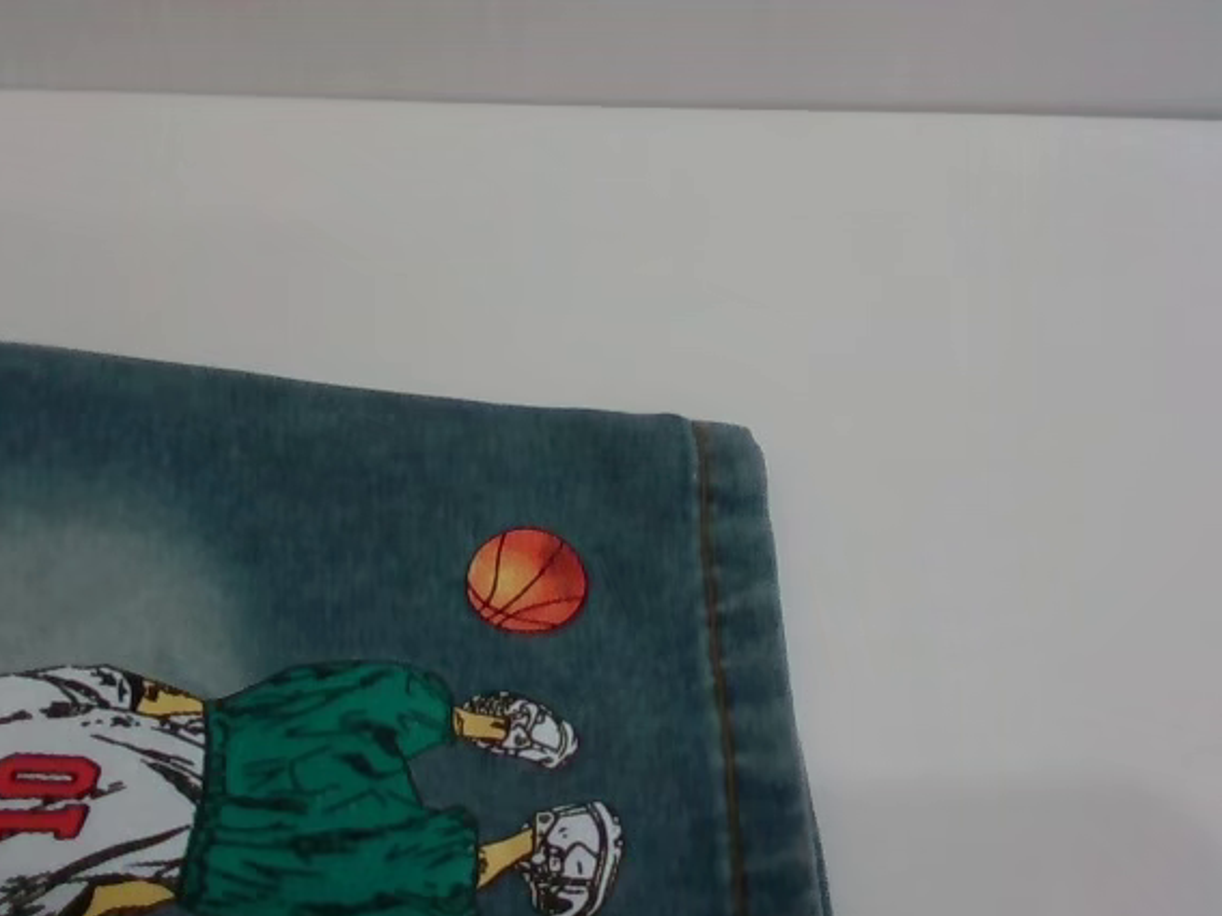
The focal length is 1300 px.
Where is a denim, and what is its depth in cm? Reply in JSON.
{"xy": [199, 529], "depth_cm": 29.5}
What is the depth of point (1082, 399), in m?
0.339
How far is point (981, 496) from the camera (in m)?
0.318
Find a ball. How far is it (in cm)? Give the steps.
Pixel: (524, 580)
Endpoints: (468, 580), (587, 580)
Apparent size = 587 - 468 = 119 px
Physical size ≈ 2.7 cm
Distance from the camera = focal length * physical size / apparent size = 1300 * 2.7 / 119 = 29.5 cm
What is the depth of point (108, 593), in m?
0.284
